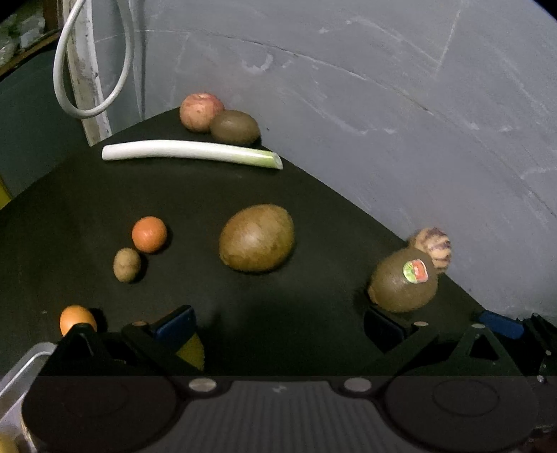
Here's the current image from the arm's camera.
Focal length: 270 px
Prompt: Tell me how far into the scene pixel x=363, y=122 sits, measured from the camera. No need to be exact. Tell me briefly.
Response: Roughly 25 cm.

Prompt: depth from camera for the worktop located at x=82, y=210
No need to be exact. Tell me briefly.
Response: That's 25 cm.

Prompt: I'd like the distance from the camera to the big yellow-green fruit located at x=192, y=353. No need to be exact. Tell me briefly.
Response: Close to 15 cm.

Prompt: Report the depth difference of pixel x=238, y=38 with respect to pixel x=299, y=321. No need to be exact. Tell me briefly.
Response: My estimate is 7 cm.

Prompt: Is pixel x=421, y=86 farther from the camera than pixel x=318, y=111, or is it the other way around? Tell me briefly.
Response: Pixel x=318, y=111 is deeper.

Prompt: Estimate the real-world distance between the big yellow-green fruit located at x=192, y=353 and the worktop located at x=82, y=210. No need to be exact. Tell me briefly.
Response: Roughly 23 cm in a straight line.

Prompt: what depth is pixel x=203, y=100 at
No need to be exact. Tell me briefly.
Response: Maybe 34 cm.

